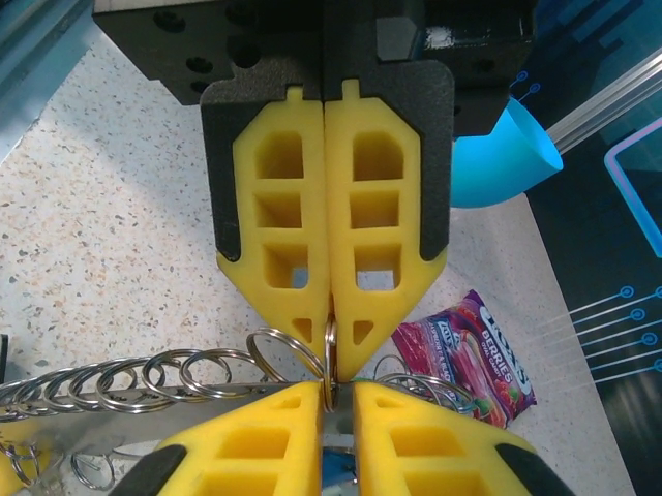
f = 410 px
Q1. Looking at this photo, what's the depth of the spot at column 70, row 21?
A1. about 32.3 centimeters

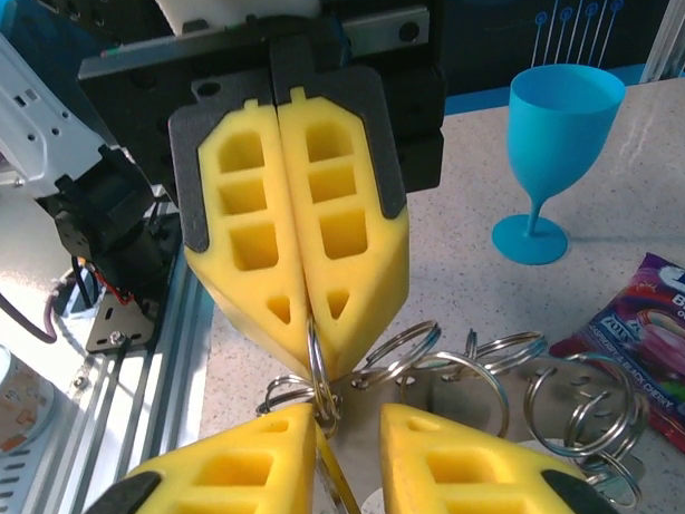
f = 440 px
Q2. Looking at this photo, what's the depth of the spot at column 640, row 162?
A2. about 52.5 centimeters

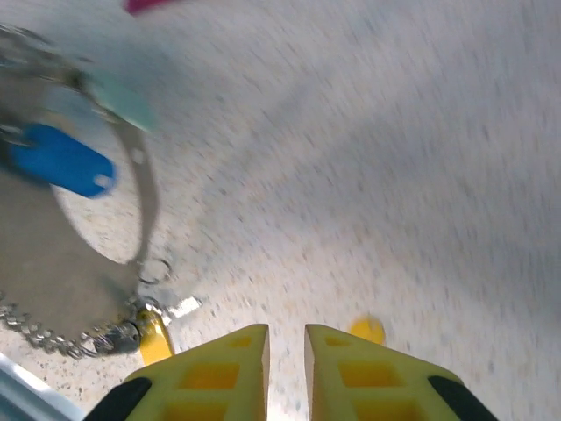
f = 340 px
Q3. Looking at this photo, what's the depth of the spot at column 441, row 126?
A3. about 22.7 centimeters

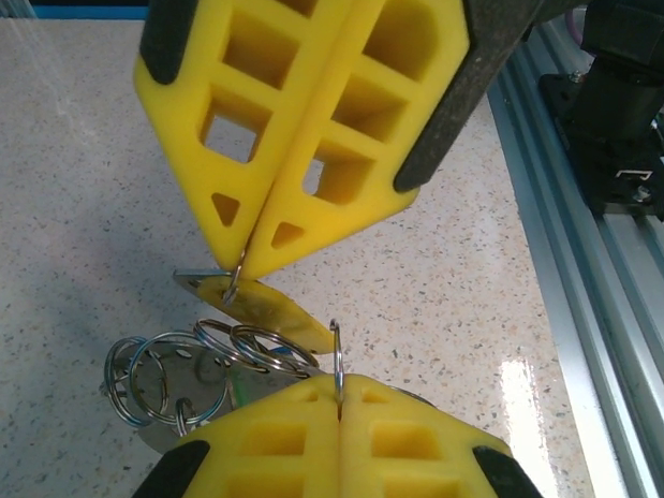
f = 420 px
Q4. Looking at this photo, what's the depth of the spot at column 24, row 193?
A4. about 35.3 centimeters

